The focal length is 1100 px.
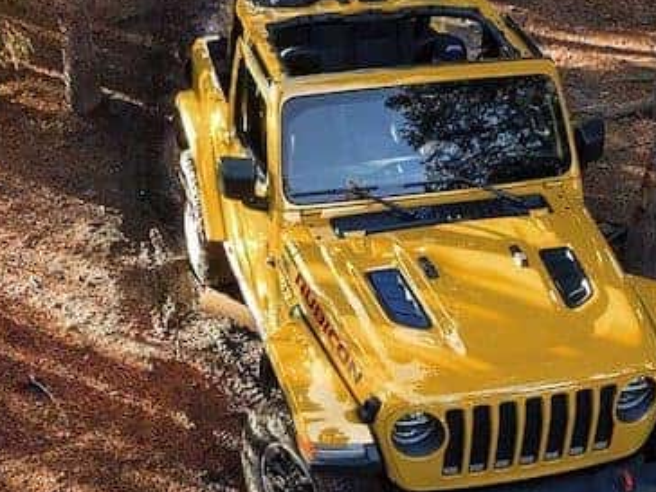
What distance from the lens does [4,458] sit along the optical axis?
23.1 feet

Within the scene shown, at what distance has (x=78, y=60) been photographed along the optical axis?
10894 millimetres

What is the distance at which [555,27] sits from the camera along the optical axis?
46.7 ft

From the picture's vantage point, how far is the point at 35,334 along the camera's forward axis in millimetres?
8245

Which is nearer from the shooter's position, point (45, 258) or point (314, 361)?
point (314, 361)

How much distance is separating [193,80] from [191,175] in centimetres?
118

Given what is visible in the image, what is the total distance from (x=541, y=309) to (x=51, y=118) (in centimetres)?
646

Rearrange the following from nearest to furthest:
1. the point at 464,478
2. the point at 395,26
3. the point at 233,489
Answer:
the point at 464,478 → the point at 233,489 → the point at 395,26

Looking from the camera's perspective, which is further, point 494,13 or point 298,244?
point 494,13

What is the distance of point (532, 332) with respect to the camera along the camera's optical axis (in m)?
6.04

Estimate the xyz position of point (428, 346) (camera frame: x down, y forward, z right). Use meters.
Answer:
(0.55, 5.96, 0.54)

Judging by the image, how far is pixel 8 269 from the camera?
894 cm

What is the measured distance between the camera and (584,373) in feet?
19.0

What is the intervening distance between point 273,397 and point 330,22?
296 centimetres

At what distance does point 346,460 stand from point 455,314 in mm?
1061

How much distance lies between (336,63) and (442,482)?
3.78m

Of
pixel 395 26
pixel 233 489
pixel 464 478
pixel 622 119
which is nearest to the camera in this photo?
pixel 464 478

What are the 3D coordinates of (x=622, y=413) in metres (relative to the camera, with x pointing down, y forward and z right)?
(0.91, 5.98, 1.60)

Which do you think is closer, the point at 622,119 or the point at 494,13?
the point at 494,13

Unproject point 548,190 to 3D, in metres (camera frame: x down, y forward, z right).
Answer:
(-0.36, 7.14, 1.44)

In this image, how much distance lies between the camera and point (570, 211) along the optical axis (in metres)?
7.09

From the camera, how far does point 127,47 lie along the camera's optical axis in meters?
12.9

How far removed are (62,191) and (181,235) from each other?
1.20 m
